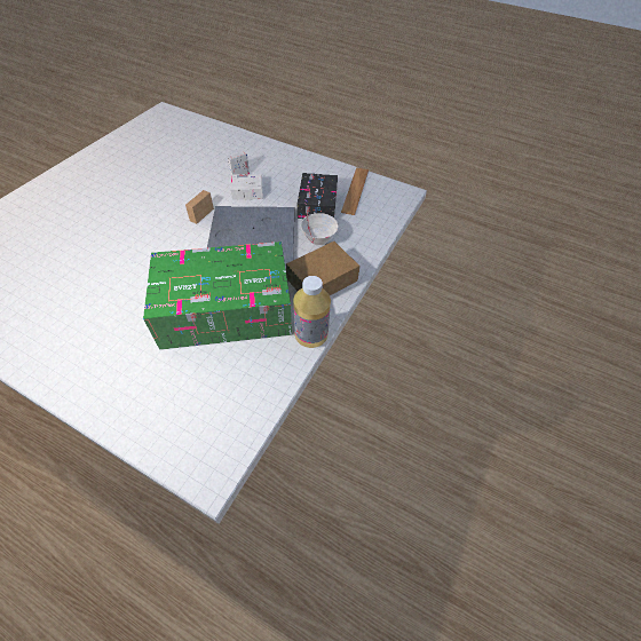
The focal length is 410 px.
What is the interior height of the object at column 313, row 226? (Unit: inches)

1.2

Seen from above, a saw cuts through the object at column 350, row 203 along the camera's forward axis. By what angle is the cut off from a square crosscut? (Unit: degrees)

76

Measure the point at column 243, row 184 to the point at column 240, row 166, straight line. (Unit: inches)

2.8

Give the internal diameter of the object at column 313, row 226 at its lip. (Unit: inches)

3.1

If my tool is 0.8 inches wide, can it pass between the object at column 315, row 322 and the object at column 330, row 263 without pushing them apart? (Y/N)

Y

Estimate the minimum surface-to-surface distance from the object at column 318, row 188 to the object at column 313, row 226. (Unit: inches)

0.7

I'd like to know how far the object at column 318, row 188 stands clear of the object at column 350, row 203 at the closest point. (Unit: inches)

0.6

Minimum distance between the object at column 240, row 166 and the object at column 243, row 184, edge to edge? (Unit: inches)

0.6

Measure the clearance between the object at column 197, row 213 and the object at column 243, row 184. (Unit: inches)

2.1

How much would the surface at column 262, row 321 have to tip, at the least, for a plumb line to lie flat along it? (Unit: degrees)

0

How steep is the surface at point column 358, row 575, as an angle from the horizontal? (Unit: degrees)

0

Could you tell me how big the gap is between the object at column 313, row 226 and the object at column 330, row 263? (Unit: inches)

0.9

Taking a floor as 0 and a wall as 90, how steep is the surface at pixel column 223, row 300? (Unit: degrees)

0

